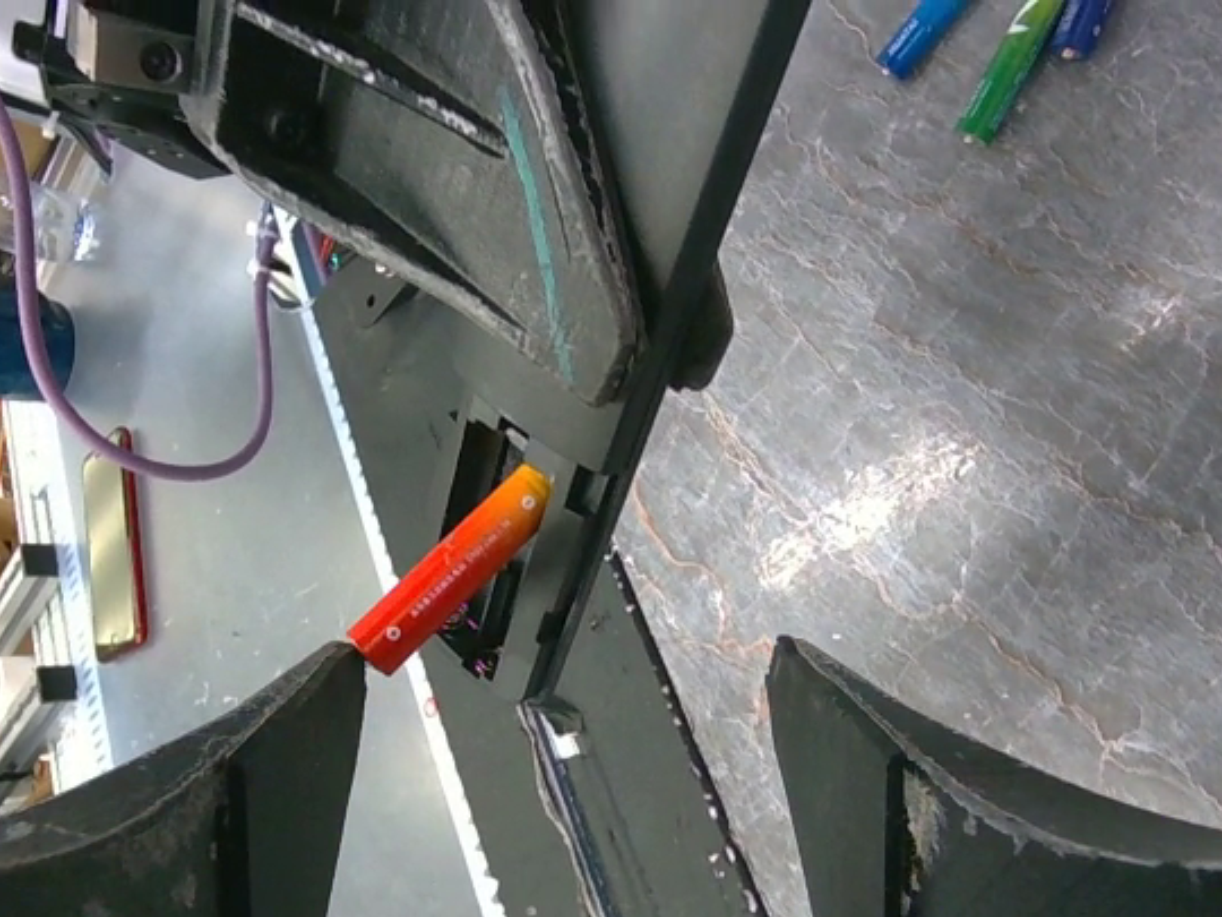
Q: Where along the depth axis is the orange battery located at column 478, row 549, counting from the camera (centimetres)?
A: Around 15 centimetres.
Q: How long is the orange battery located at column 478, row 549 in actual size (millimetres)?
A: Around 42 millimetres.
